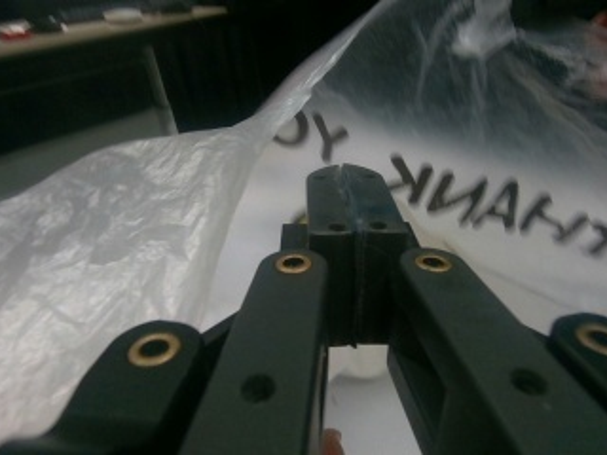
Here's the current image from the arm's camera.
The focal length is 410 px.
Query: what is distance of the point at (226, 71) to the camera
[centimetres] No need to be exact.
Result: The depth is 178cm.
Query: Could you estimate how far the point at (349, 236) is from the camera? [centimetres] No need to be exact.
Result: Estimated at 9cm.
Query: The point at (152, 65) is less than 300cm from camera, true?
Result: yes
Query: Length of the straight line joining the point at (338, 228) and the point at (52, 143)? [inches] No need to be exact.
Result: Looks like 66in.
